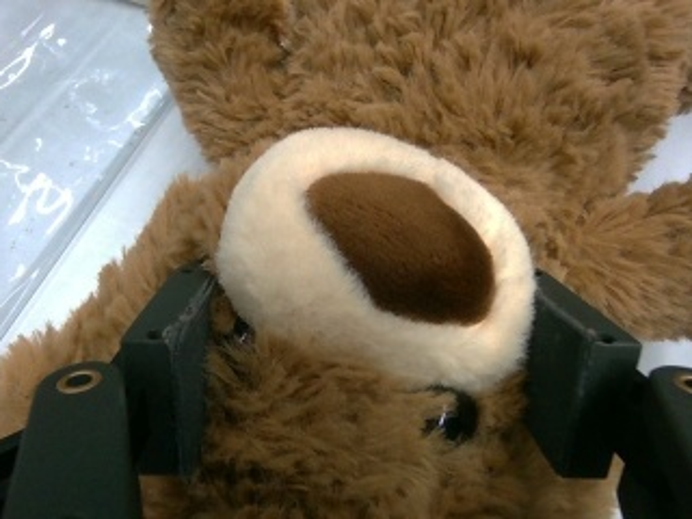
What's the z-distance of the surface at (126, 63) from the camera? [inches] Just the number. 9.8
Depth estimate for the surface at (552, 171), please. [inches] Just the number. 5.4
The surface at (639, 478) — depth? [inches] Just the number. 2.8
